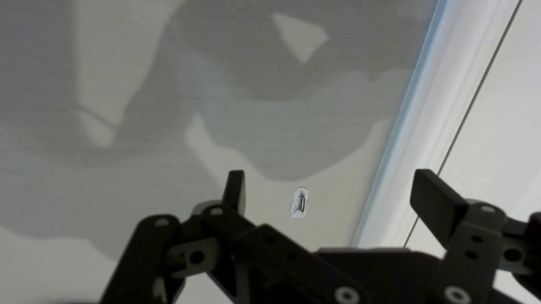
Q: Point (257,223) is how far from the camera?
(A) 20.3 in (B) 28.4 in (C) 10.3 in (D) 14.5 in
A: D
Q: From the camera's viewpoint, is point (252,42) closer in than point (25,132)?
(A) No (B) Yes
A: B
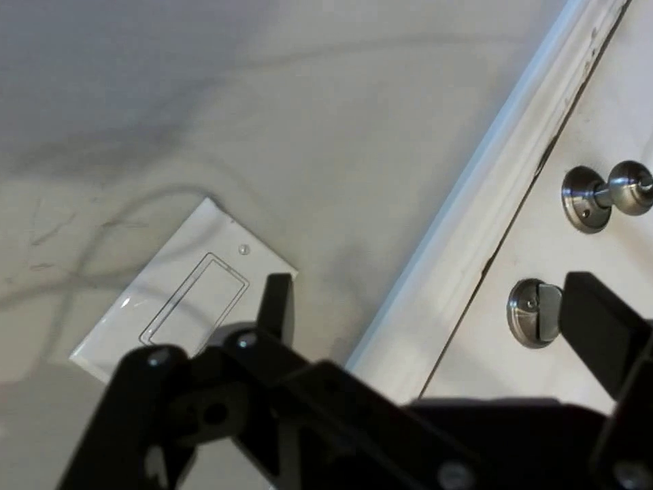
Q: Point (54,452) is how far from the camera?
(A) 10.7 in (B) 5.1 in
A: A
Q: From the camera's viewpoint, is the white switch plate seen at (191,292) closer in than the round knob seen at (630,188)?
(A) No (B) Yes
A: B
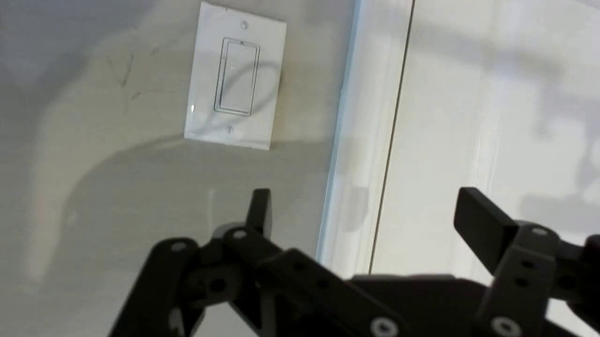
Q: The door seen at (473,139) is how far from the camera?
(A) 144.9 in (B) 32.8 in (C) 15.6 in (D) 68.9 in
A: C
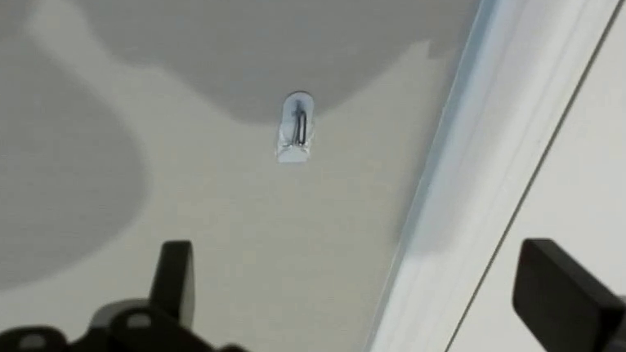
Q: The small wall hook seen at (297,127) is how far from the camera?
(A) 12.4 in (B) 29.2 in (C) 19.0 in
A: A
